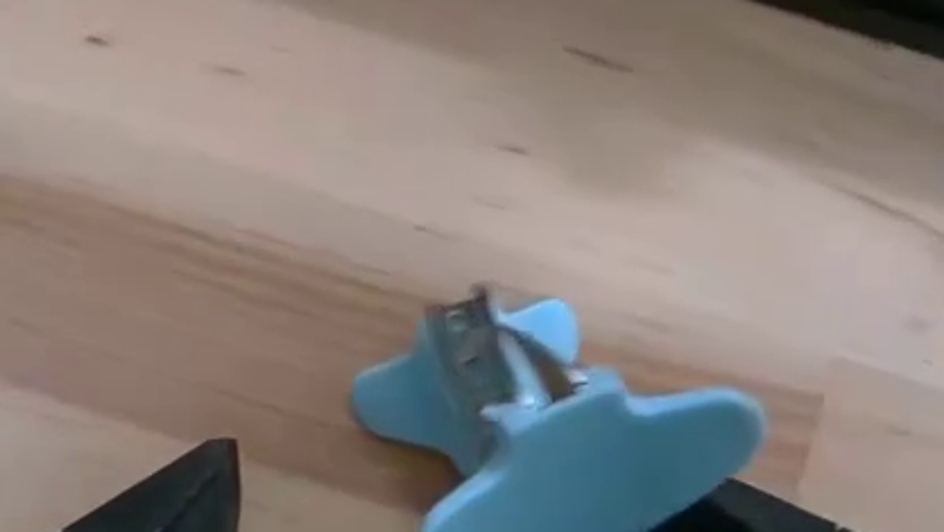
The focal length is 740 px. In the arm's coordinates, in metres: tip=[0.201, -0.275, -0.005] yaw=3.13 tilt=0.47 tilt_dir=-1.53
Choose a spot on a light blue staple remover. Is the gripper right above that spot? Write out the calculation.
Light blue staple remover: pixel (587, 460)
Where the gripper would land: (440, 464)
Offset right in the picture ≈ 0.014 m
Offset up in the picture ≈ 0.002 m
Picture right, in the arm's axes = (cos(yaw), sin(yaw)) = (cos(3.13), sin(3.13)) = (-1.000, 0.012)
Picture up, in the arm's axes = (-sin(yaw), cos(yaw)) = (-0.012, -1.000)
Move = offset right * picture right + offset up * picture up = 0.014 * (-1.000, 0.012) + 0.002 * (-0.012, -1.000) = (-0.014, -0.002) m
Goal = tip + move = (0.201, -0.275) + (-0.014, -0.002) = (0.187, -0.277) m
Length of the move = sqrt((-0.014)^2 + (-0.002)^2) = 0.014 m
Lined up (within 0.02 m)? 0.014 < 0.02, so yes
